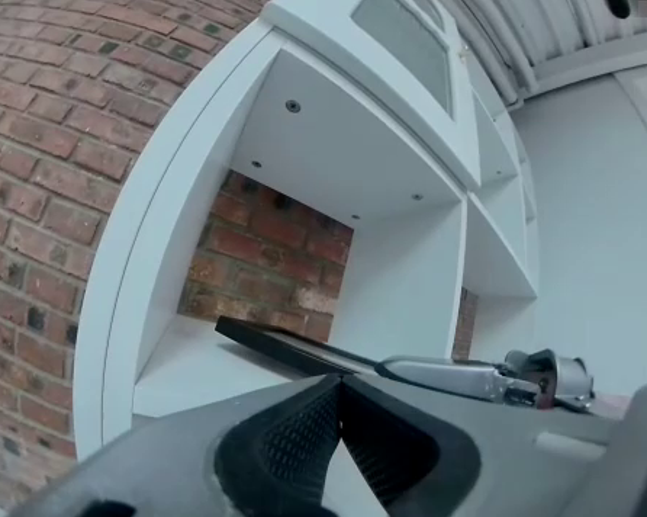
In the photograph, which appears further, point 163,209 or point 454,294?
point 454,294

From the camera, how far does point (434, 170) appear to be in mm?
215

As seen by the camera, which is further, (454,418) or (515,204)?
(515,204)

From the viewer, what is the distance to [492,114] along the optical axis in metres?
0.609

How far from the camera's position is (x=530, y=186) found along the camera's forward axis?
68.3cm

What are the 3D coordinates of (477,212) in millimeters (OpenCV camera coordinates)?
(230, -72, 282)

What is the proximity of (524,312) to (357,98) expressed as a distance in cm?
88.0

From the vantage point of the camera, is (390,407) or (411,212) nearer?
(390,407)

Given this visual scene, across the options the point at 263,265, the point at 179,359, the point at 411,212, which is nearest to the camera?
the point at 179,359

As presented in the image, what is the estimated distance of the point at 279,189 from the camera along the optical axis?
35.2 centimetres

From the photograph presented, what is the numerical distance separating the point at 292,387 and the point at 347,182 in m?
0.258

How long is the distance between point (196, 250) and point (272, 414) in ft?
1.187

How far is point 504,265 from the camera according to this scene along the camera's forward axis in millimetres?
421

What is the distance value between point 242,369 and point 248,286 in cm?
26.4

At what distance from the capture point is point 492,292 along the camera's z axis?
665 millimetres

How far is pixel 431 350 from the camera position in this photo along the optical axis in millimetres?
218

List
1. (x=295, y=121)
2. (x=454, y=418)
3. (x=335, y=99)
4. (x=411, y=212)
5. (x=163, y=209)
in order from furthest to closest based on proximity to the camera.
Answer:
(x=411, y=212) > (x=295, y=121) > (x=335, y=99) > (x=163, y=209) > (x=454, y=418)

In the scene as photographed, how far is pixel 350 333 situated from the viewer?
0.343 metres

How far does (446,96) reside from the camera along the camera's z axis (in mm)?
242

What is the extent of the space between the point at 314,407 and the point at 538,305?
35.74 inches

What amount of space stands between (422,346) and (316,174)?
25.7 centimetres

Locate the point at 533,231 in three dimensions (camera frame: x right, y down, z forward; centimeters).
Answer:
(80.8, -11.6, 63.8)

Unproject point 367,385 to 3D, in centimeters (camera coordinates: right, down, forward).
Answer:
(2.0, 5.9, 9.0)
